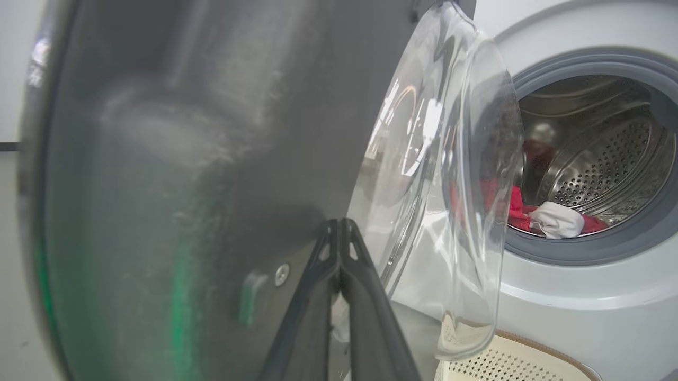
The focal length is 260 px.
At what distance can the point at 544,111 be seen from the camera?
0.61m

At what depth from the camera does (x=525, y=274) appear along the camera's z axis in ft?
1.51

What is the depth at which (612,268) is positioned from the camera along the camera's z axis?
0.39m

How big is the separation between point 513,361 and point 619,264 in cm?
27.1

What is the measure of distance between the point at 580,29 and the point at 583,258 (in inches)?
13.50

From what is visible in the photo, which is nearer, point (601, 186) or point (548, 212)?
point (548, 212)

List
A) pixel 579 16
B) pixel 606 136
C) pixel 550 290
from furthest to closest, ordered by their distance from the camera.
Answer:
pixel 606 136
pixel 550 290
pixel 579 16

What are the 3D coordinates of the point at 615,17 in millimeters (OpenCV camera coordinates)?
(339, -205, 290)

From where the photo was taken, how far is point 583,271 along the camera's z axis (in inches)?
16.16

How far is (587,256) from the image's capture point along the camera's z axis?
1.313ft

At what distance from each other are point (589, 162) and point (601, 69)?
39.3cm

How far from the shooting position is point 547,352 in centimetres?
46.4

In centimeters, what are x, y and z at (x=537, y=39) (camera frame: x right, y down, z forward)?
(26.9, -19.6, 33.5)

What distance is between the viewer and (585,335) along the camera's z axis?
0.43 meters

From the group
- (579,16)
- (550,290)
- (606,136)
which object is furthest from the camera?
(606,136)

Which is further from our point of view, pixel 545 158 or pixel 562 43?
pixel 545 158

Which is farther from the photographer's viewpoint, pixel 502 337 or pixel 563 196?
pixel 563 196

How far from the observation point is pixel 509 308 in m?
0.48

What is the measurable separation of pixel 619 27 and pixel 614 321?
444 mm

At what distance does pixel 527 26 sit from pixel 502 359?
59.3 centimetres

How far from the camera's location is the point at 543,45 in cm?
33.6

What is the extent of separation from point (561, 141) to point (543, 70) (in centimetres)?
37.7

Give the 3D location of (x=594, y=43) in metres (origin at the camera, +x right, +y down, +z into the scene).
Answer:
(0.326, -0.180, 0.308)
